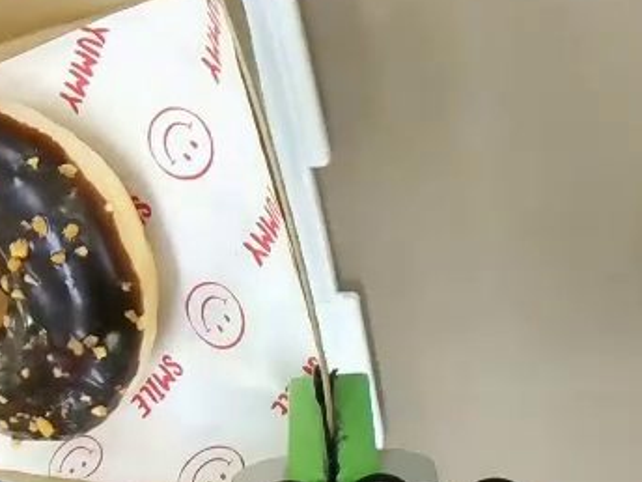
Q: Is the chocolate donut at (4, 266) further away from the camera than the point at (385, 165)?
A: no
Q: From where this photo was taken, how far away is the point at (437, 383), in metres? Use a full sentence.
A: Seen from the camera, the point at (437, 383) lies at a depth of 0.53 metres.
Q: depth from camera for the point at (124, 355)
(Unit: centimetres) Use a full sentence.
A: Along the camera's viewing axis, the point at (124, 355) is 14 centimetres out.
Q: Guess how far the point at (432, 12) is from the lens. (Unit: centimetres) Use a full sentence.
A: The point at (432, 12) sits 39 centimetres from the camera.
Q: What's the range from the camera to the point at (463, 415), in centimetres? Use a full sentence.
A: Relative to the camera, the point at (463, 415) sits at a depth of 54 centimetres.
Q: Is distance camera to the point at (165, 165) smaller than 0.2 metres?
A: yes
